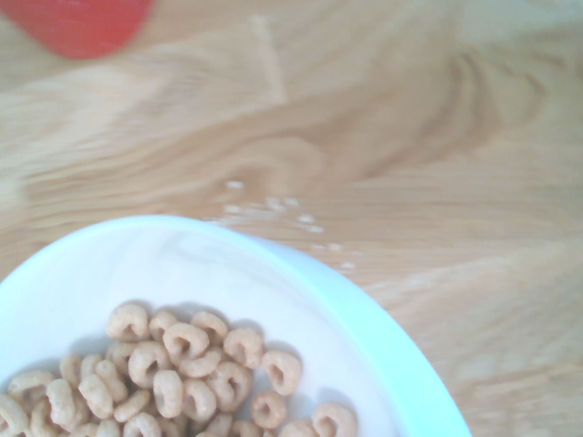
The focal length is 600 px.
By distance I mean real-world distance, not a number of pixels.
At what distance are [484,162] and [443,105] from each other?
0.112 ft

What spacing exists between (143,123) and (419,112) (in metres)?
0.142

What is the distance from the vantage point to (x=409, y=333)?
27.7cm

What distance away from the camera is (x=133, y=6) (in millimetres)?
304

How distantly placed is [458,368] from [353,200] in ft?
0.296

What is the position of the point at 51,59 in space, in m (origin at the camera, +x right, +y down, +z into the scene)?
(-0.132, -0.087, 0.330)

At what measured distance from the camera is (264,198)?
11.69 inches

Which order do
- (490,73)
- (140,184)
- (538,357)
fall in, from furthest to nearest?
(140,184)
(490,73)
(538,357)

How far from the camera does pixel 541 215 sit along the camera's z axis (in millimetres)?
275

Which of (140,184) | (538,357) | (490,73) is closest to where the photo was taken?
(538,357)

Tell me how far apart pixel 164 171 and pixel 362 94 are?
10.8cm

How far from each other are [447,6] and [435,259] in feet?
0.412

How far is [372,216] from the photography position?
0.943 feet

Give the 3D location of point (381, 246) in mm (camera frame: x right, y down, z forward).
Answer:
(43, 13, 285)

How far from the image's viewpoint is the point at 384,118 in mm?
294

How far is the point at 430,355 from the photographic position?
27.4cm

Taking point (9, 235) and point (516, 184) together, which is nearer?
point (516, 184)

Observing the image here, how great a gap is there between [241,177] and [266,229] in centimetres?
3.0

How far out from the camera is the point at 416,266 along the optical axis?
281 millimetres

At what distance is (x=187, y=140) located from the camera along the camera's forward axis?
0.309 metres

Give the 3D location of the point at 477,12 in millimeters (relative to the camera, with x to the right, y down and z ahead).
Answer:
(91, -101, 294)

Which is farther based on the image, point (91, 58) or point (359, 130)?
point (91, 58)

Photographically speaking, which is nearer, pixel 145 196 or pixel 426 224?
pixel 426 224
